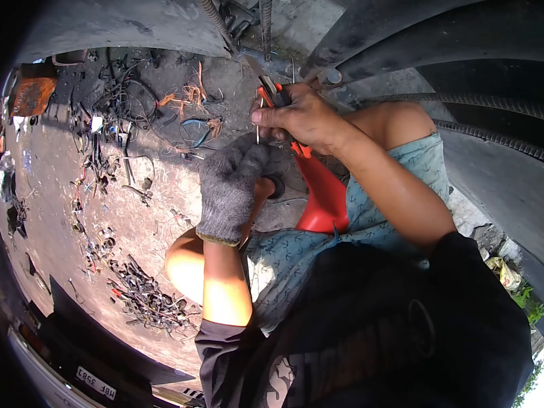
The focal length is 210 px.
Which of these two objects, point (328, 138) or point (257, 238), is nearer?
point (328, 138)

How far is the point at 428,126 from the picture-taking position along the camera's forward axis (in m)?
0.238

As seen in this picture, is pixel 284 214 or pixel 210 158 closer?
pixel 210 158

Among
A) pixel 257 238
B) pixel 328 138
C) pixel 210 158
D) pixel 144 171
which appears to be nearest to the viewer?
pixel 328 138

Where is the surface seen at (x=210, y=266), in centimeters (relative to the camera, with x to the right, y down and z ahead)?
(-8.6, 8.4, 26.7)

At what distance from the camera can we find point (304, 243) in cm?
38.0

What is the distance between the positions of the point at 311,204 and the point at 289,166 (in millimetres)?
362

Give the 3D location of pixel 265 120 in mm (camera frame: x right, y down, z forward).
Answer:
(-9, -95, 225)

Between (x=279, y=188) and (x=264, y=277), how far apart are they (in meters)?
0.404

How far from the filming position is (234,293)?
27.3 cm

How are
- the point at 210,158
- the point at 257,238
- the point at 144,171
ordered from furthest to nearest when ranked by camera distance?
the point at 144,171 → the point at 257,238 → the point at 210,158

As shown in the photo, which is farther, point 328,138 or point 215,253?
point 215,253

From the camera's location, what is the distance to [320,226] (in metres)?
0.384

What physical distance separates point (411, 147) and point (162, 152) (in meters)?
0.787

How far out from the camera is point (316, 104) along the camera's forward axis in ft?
0.650

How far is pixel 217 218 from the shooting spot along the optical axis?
0.241 metres

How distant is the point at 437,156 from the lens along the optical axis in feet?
0.795

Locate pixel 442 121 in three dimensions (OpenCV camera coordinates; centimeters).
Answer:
(26.6, -13.6, 23.2)

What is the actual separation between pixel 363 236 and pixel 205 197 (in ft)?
0.851

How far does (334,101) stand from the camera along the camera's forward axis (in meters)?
0.499

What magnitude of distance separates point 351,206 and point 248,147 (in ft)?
0.729

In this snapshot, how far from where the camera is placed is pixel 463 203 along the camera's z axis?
0.768m

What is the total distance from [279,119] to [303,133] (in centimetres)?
3.1
